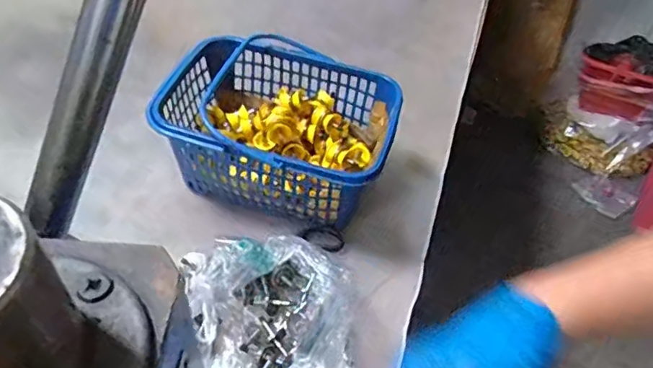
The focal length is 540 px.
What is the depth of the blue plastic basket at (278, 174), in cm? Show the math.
Opposite edges: (157, 90), (384, 166)
Physical span ≈ 26.7 cm
Span in the image = √((384 - 157)² + (166 - 90)²) = 239 px
Distance from the camera = focal length · physical span / span in the image = 540 · 26.7 / 239 = 60.3 cm
